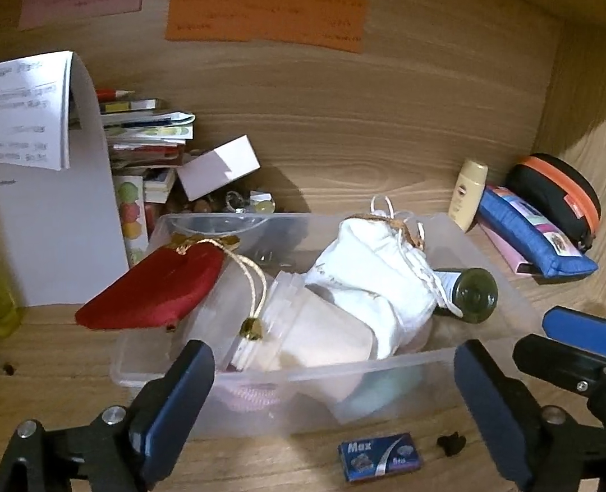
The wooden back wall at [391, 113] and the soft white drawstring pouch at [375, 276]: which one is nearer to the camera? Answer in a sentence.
The soft white drawstring pouch is the nearer one.
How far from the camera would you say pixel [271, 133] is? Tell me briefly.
About 365 mm.
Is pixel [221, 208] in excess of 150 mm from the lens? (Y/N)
Y
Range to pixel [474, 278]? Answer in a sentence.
It's roughly 224 mm from the lens.
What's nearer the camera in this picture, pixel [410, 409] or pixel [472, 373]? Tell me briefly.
Pixel [472, 373], it seems.
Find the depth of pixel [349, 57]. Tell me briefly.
Looks like 336 mm.
